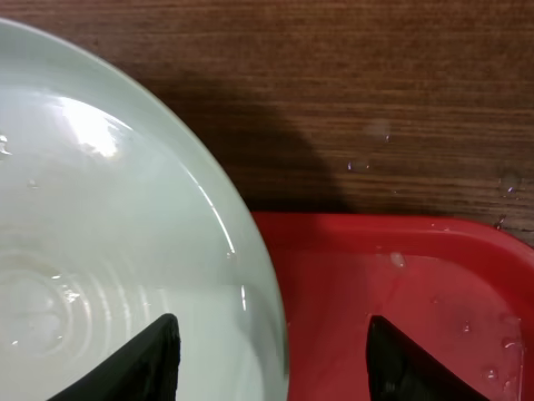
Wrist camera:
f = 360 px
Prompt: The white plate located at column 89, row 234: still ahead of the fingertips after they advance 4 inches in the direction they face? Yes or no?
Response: no

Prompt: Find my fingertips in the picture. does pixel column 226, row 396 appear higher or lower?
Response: lower

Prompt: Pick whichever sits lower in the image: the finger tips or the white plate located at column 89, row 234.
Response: the finger tips

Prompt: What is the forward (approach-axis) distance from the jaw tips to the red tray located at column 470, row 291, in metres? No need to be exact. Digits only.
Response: 0.03

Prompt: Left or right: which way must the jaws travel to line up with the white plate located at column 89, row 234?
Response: left

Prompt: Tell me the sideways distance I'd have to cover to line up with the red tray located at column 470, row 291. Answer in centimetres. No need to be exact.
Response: right by 7

